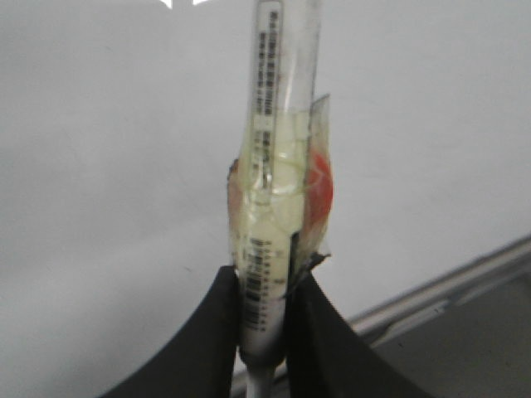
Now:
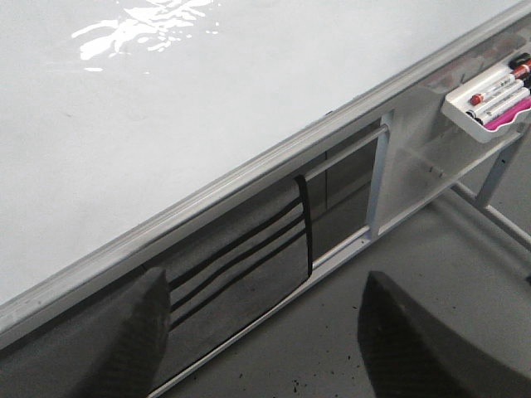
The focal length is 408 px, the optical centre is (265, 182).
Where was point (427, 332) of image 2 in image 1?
on the gripper
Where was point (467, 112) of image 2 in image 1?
out of view
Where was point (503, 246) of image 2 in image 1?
out of view
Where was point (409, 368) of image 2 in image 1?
on the gripper
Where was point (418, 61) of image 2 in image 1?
out of view
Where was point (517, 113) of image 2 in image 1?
out of view
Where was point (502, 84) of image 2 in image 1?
out of view
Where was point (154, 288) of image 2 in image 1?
on the gripper
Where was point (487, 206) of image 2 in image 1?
out of view
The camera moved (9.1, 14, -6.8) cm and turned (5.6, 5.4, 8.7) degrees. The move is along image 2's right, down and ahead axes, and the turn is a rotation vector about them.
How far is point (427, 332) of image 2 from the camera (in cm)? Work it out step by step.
In image 1: it moves with the camera, so can't triangulate
Depth by eye ≈ 8.2 cm
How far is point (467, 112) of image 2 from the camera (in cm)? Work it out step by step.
In image 1: out of view, so can't triangulate
Depth by eye ≈ 57.0 cm
